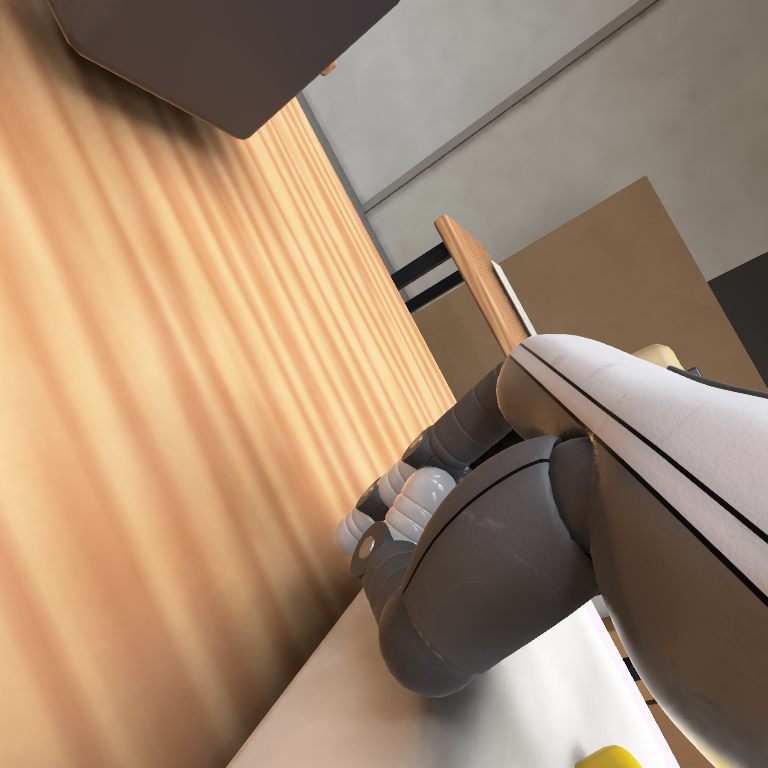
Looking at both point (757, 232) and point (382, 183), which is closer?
point (757, 232)

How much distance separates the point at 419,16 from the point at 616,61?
55.19 inches

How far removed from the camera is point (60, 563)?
0.130 metres

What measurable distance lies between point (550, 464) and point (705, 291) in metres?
2.813

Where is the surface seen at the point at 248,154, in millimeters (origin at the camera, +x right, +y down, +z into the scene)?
(-102, -173, 362)

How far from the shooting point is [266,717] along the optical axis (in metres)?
0.129

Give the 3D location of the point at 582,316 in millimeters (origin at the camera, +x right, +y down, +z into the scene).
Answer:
(1070, -364, 2590)

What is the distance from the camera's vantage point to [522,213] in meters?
3.282

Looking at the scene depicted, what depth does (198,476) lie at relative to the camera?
0.183 m

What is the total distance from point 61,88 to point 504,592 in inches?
10.86

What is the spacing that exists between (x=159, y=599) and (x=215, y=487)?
0.047 metres

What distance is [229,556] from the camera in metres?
0.178

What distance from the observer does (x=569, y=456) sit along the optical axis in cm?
8.2

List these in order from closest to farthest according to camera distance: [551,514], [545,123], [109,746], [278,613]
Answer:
[551,514], [109,746], [278,613], [545,123]

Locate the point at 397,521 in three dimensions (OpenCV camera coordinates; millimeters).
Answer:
(4, 38, 132)

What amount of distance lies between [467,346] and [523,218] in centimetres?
111.6

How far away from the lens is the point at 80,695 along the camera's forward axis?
4.74 inches

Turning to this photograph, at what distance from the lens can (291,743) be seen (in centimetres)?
11.0

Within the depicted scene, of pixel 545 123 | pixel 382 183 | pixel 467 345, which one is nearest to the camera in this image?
pixel 467 345

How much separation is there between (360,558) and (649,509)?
0.088 metres

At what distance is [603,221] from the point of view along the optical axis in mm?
2496

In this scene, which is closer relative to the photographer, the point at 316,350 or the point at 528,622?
the point at 528,622
